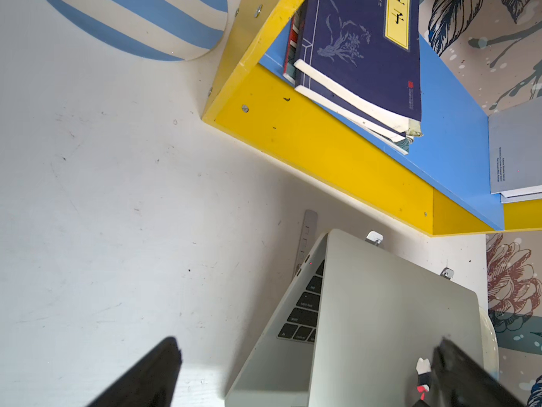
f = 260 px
Q1. Nearest to the fingers out of the silver laptop at (264, 381) and the lid at (378, 337)? Reply in plain English.
A1. If you compare the silver laptop at (264, 381) and the lid at (378, 337), the one nearest the gripper jaws is the lid.

